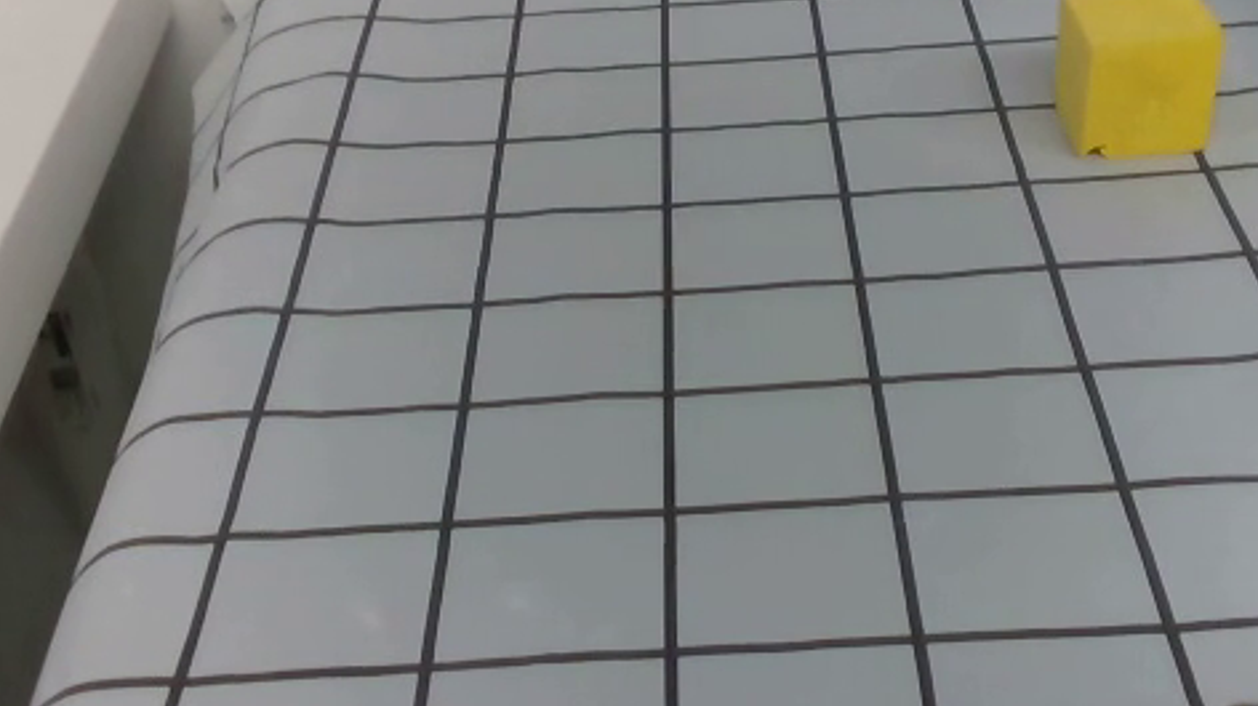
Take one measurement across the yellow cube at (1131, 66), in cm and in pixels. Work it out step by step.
Actual size ~ 4.4 cm
Opposite edges: (1059, 66), (1219, 66)
Size in pixels = 1219 - 1059 = 160 px
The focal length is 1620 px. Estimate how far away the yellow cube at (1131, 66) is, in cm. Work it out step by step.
Depth = focal length * actual size / size in pixels = 1620 * 4.4 / 160 = 44.6 cm
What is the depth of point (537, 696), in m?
0.32
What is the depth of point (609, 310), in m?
0.42
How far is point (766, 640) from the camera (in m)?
0.33
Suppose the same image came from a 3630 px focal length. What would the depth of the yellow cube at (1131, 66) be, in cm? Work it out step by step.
Depth = focal length * actual size / size in pixels = 3630 * 4.4 / 160 = 99.8 cm
